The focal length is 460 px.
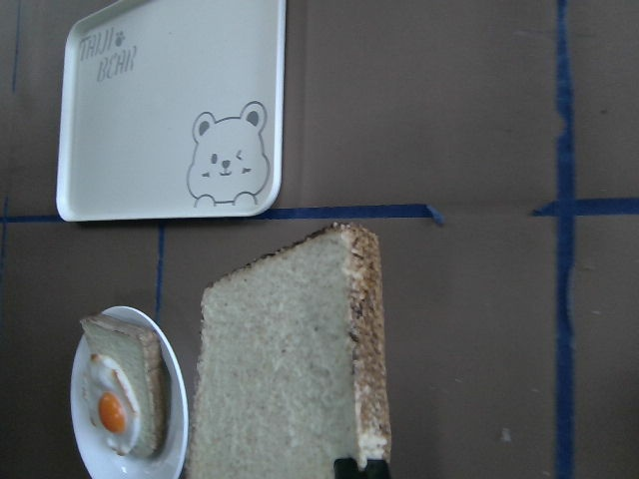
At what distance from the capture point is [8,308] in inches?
26.70

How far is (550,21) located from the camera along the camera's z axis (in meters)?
0.302

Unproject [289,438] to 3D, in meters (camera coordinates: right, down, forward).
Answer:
(-0.011, 0.067, 0.154)

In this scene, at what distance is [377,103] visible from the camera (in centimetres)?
36.6

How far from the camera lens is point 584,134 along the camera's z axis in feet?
0.940

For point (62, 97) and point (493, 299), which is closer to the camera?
point (493, 299)

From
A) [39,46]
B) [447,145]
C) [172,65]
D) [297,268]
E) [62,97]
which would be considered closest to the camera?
[297,268]

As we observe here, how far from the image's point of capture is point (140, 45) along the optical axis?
1.719 ft

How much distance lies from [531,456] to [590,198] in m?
0.165

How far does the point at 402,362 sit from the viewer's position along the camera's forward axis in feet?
1.114

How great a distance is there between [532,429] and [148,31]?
1.744ft

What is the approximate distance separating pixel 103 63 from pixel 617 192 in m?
0.559

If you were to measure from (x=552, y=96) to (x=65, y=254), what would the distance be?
0.585m

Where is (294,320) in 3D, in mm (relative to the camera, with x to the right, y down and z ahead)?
(-10, 30, 165)

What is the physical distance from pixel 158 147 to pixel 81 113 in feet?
0.551

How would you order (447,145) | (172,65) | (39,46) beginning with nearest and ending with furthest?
(447,145) < (172,65) < (39,46)

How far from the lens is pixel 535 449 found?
0.946ft

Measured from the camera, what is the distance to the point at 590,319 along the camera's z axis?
277mm

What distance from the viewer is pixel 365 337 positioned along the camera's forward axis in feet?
0.478

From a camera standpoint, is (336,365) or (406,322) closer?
(336,365)

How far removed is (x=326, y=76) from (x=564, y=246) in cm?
23.0

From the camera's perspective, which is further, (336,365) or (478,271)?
(478,271)

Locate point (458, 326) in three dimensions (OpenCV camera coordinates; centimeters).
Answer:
(9.5, 6.2, 32.0)
